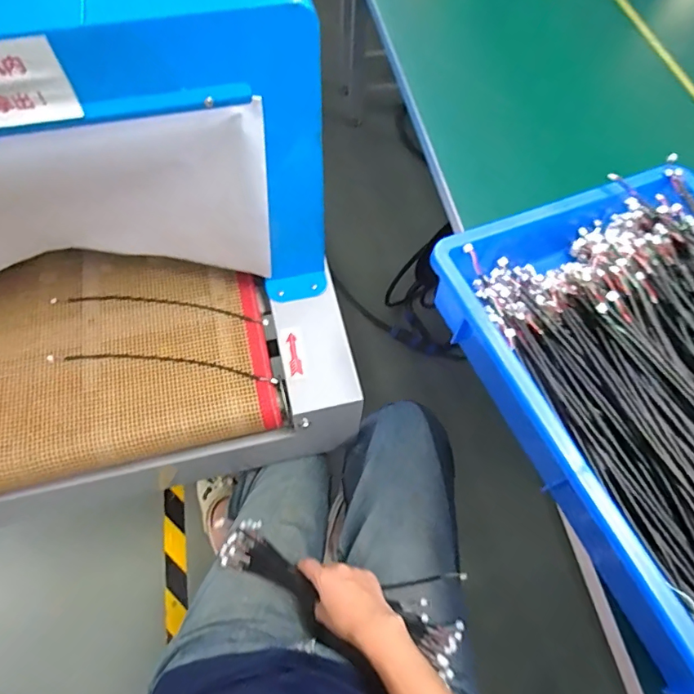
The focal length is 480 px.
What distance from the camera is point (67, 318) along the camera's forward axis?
0.615m

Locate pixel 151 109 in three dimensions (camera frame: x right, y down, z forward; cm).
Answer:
(-15.8, -19.1, 38.9)

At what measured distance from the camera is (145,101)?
1.258ft

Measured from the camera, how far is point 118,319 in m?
0.621

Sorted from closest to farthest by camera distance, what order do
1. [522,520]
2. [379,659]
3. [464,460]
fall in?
[379,659] → [522,520] → [464,460]

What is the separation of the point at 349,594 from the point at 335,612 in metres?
0.021

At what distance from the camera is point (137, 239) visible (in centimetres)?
57.7

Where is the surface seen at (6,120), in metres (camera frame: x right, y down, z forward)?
(-0.264, -0.176, 0.374)

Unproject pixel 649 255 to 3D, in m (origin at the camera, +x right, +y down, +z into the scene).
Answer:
(0.262, -0.080, 0.418)

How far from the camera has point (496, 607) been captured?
1014 millimetres

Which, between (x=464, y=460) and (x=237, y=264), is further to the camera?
(x=464, y=460)

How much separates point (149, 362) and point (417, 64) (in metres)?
1.129

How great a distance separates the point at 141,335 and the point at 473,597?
0.889 meters

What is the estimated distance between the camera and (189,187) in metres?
0.498

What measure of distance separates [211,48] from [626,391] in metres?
0.405

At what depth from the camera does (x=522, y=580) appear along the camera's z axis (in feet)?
3.326

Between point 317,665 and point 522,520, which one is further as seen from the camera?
point 522,520

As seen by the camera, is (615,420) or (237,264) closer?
(615,420)

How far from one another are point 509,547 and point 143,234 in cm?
95.6

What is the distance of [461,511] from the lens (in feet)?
3.747

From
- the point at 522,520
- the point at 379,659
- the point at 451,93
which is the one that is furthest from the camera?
the point at 451,93

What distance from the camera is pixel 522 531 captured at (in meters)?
1.053

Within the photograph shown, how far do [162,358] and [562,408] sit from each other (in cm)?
45.2
